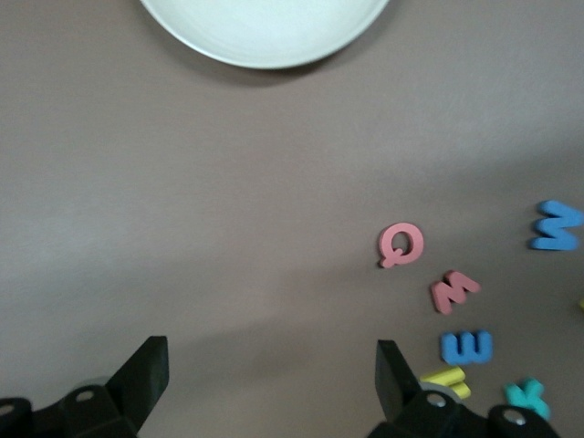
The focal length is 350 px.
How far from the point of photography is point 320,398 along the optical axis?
28.2 centimetres

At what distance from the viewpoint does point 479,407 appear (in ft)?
0.936

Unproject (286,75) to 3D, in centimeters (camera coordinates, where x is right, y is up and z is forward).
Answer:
(-0.7, 11.2, 26.8)

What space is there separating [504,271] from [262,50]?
0.252 metres

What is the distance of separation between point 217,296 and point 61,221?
0.438ft

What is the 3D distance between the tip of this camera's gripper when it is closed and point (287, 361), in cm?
12.6

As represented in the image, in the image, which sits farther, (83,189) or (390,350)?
(83,189)

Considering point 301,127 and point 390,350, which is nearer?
point 390,350

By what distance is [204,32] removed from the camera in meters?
0.251

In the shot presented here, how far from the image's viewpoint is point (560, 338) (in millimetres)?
284

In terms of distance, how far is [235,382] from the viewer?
0.920 ft

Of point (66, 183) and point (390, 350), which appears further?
point (66, 183)

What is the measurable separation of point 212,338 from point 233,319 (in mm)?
22

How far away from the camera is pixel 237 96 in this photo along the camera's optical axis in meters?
0.268

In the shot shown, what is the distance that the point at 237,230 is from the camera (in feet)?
0.899

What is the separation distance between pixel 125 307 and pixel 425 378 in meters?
0.245

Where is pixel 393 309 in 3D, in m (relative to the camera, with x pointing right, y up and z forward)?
(0.078, -0.069, 0.280)

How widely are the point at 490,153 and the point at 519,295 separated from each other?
0.116 metres

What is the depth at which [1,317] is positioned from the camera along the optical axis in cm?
27.5

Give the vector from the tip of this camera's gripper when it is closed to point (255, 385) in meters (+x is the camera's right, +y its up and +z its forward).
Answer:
(-0.021, -0.068, 0.117)

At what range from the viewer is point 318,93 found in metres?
0.270

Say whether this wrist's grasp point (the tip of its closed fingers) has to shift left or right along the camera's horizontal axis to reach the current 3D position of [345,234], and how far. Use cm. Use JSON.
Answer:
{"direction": "right", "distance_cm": 5.0}

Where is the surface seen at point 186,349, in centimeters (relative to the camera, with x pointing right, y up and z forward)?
(-8.6, -10.0, 27.8)

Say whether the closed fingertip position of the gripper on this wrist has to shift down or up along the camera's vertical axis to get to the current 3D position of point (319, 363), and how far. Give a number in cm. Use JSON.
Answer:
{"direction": "down", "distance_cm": 5.0}

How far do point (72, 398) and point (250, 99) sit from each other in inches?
8.77
